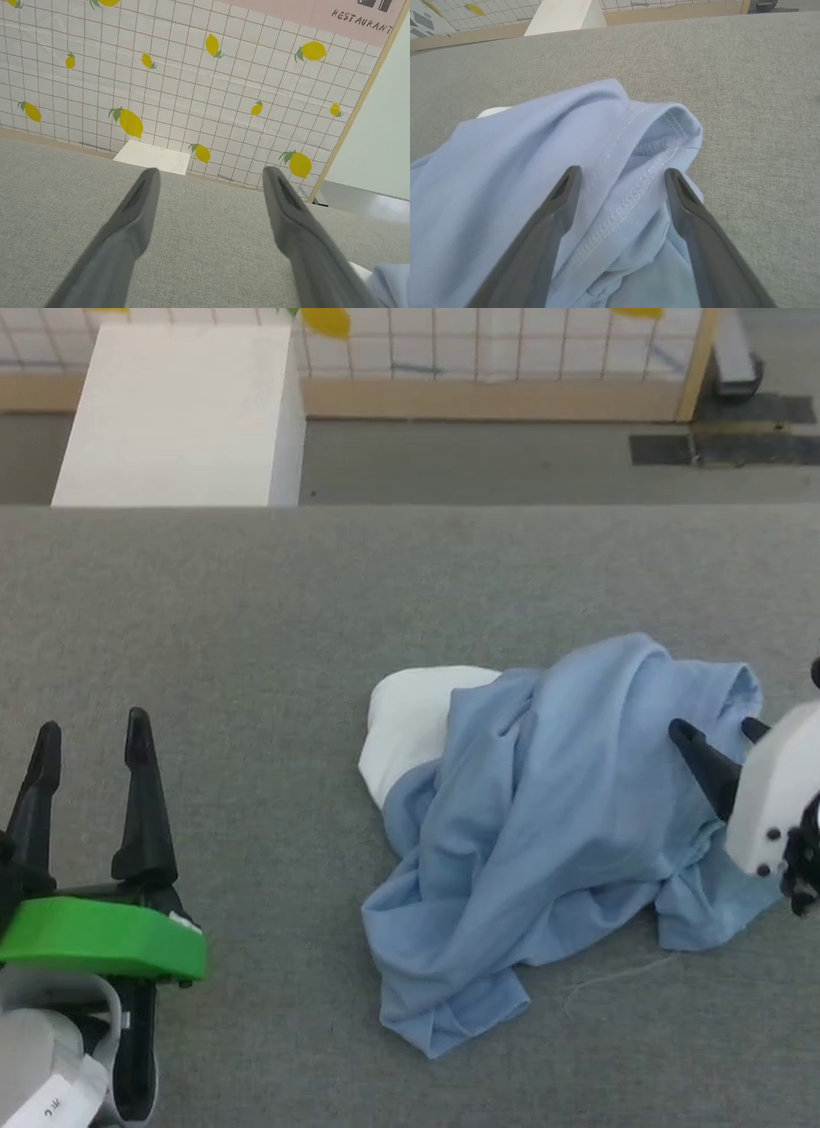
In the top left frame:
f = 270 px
1. Camera distance of the surface at (8, 277)? Measure in centimetres.
Roughly 19.4 centimeters
2. How far does the lemon-print wall at (181, 69) lie from the point of view of this shot? Measure in centimetres.
Roughly 78.4 centimeters
3. How much distance separates the camera from the surface at (9, 204)? Measure in centimetres.
Roughly 26.1 centimeters
4. Does the surface at (98, 221) lie farther from the camera than the surface at (175, 0)? True or false?
False
